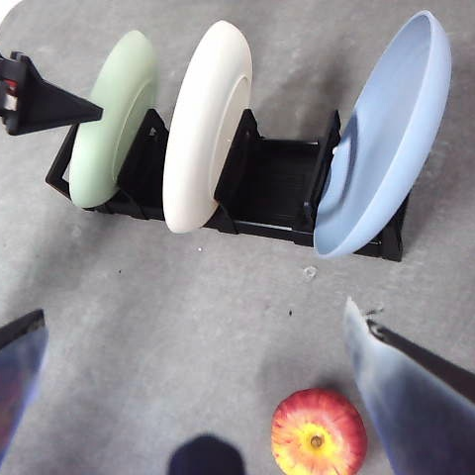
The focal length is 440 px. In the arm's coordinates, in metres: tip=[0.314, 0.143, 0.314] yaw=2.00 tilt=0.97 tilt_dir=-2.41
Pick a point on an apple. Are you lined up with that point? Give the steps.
Apple: pixel (320, 433)
Going straight down, the gripper lands at: (326, 430)
Offset right in the image ~ -0.005 m
Offset up in the image ~ -0.001 m
Image right, in the arm's axes = (cos(yaw), sin(yaw)) = (cos(2.00), sin(2.00)) = (-0.416, 0.909)
Image up, in the arm's axes = (-sin(yaw), cos(yaw)) = (-0.909, -0.416)
Move = offset right * image right + offset up * image up = -0.005 * (-0.416, 0.909) + (-0.001) * (-0.909, -0.416) = (0.003, -0.004) m
Target = tip + move = (0.314, 0.143) + (0.003, -0.004) = (0.317, 0.139) m
Length of the move = sqrt(0.003**2 + (-0.004)**2) = 0.005 m
Lined up (within 0.02 m)? 0.005 < 0.02, so yes
